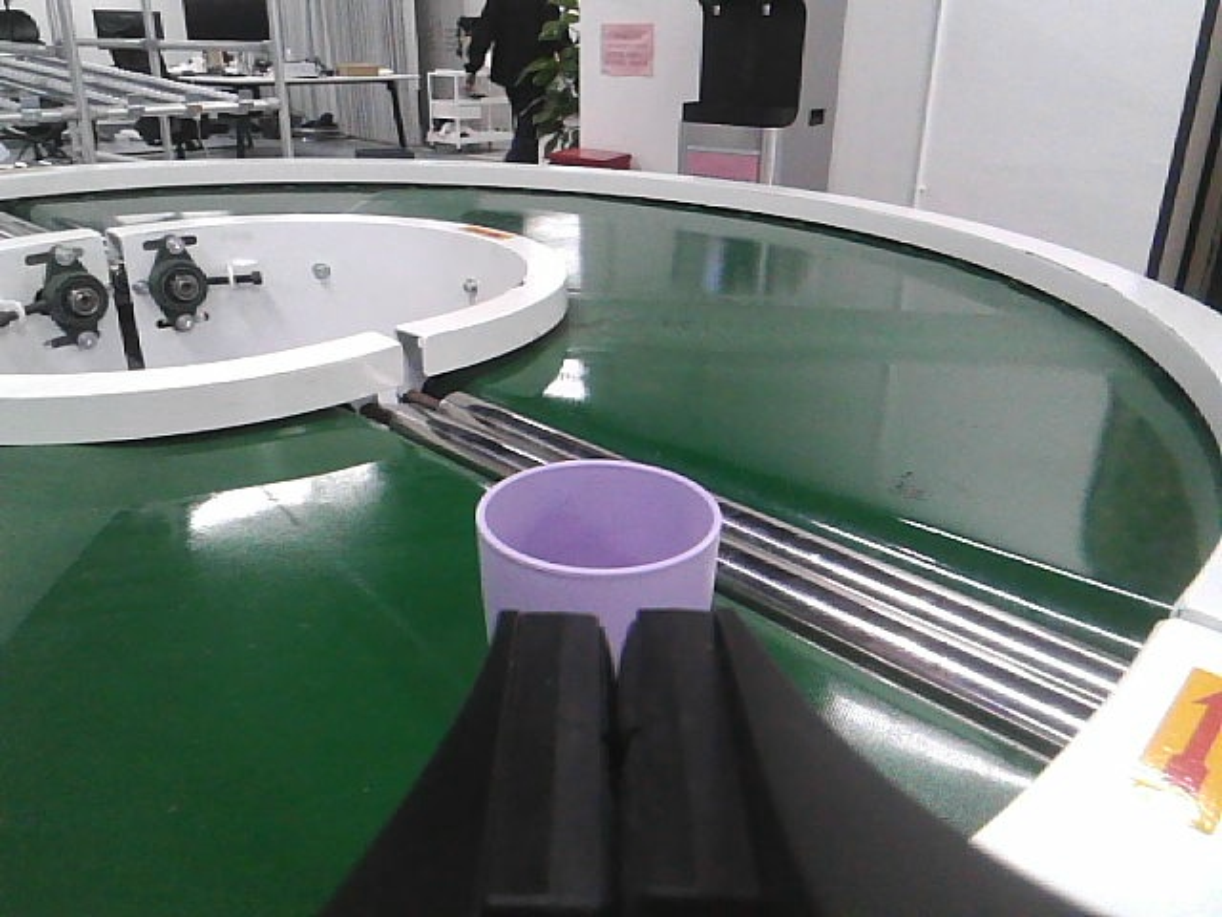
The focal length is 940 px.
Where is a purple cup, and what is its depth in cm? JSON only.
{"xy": [608, 539], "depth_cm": 33.6}
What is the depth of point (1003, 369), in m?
0.738
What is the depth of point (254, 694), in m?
0.368
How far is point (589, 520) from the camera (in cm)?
33.3
